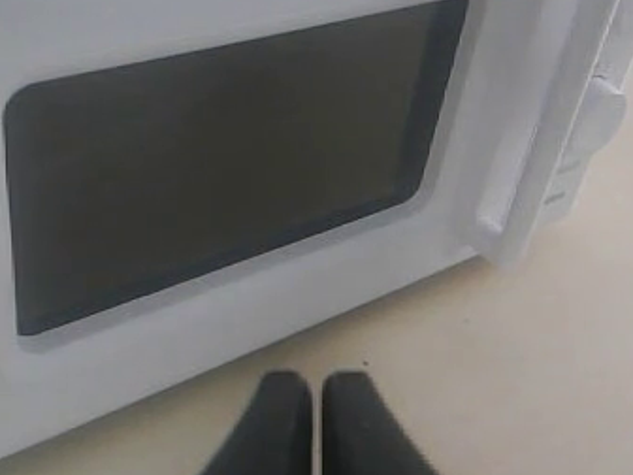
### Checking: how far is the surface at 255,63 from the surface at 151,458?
Close to 7.9 in.

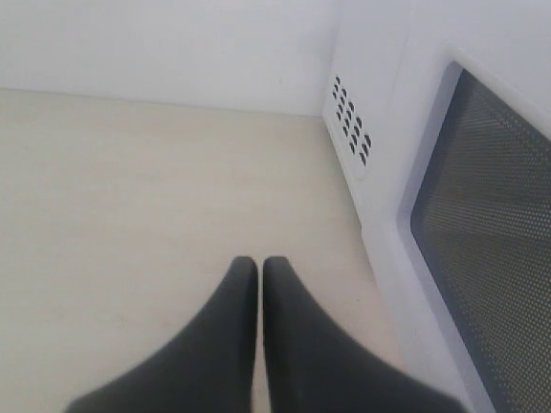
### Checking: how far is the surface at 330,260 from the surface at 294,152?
Close to 7.9 in.

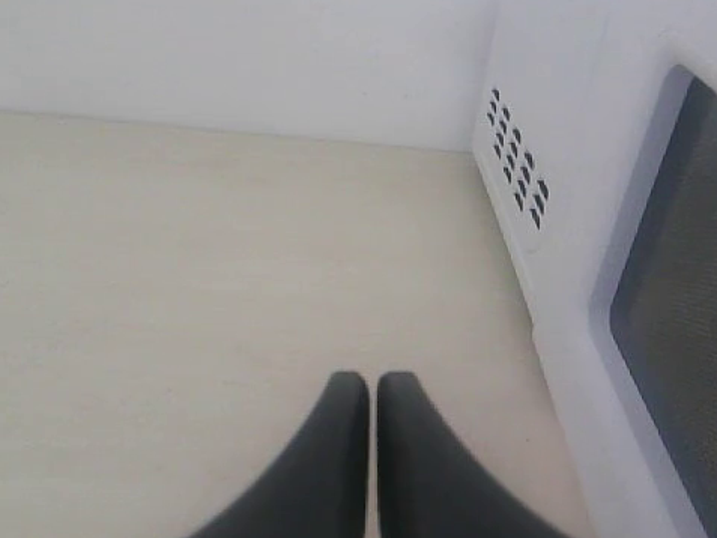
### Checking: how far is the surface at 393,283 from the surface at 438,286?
Close to 1.2 in.

